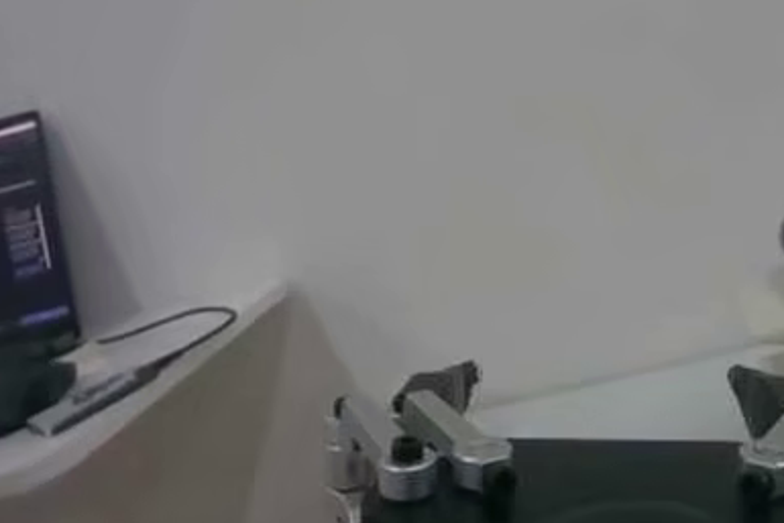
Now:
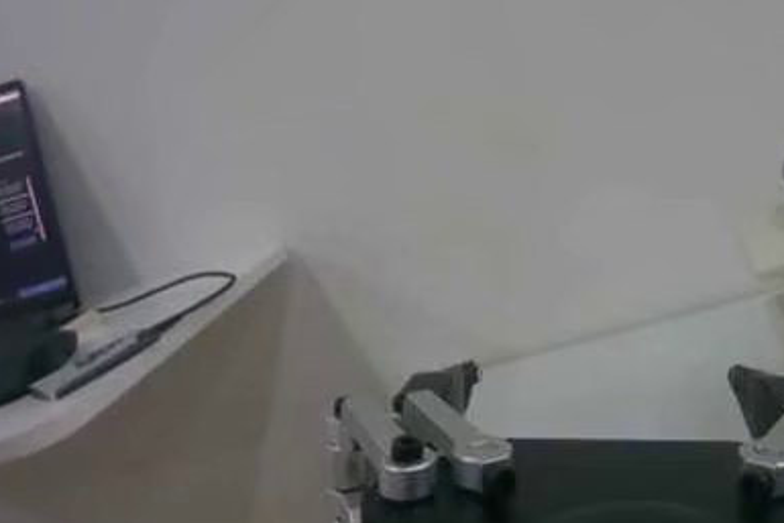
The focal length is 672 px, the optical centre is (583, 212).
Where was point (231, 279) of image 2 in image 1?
[232, 315]
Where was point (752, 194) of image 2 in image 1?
[751, 246]
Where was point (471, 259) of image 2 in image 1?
[471, 301]
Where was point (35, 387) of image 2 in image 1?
[32, 422]
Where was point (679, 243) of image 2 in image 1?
[677, 292]
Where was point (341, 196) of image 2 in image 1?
[344, 234]
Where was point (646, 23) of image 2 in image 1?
[651, 76]
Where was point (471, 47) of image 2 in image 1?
[479, 94]
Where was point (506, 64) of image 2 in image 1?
[512, 111]
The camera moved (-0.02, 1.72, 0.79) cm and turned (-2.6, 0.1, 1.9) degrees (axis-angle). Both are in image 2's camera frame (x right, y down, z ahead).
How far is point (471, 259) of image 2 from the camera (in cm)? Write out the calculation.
Match in image 1: (471, 301)
Lens distortion: small
Without the rotation = (471, 301) rotated by (2.6, -0.1, -1.9) degrees = (473, 274)
Shift in y = 274 - 259 = 15 px
Pixels from centre = 274 - 212 = 62 px
Depth = (focal length * move down - pixels from centre * move ahead) / shift = (672 * 1.72 - 62 * 0.79) / 15 = (1155.84 - 48.98) / 15 = 1106.86 / 15 = 73.8 cm
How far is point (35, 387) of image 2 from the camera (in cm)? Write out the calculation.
Match in image 1: (32, 422)
Lens distortion: too large to triangulate
Estimated depth ≈ 46.9 cm
